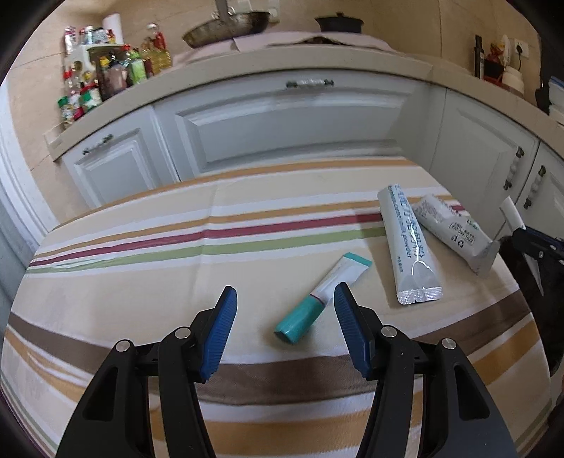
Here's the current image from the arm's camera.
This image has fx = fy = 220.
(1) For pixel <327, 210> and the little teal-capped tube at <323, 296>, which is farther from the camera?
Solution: pixel <327, 210>
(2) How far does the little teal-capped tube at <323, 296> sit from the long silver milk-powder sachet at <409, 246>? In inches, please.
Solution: 3.1
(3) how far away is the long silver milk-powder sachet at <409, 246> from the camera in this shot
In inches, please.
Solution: 5.7
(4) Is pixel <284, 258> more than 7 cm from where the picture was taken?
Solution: Yes
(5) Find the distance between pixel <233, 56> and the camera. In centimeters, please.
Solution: 34.7
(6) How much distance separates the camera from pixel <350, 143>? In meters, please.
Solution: 0.584
